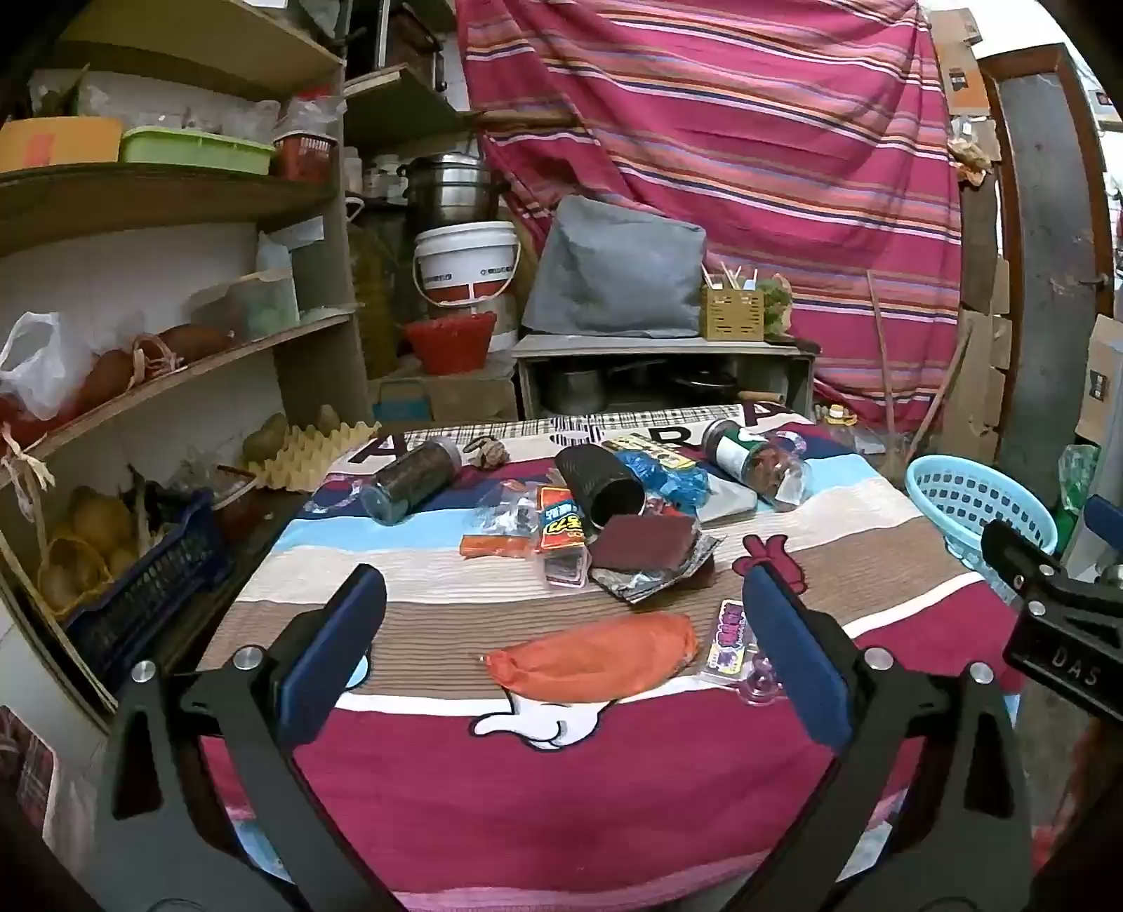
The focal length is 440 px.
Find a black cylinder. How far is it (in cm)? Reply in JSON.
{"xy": [606, 489], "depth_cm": 37.7}
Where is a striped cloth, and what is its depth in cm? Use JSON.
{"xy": [789, 128], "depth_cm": 97.2}
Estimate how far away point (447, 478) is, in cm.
51.9
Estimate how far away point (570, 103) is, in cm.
102.9
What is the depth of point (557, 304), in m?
1.147
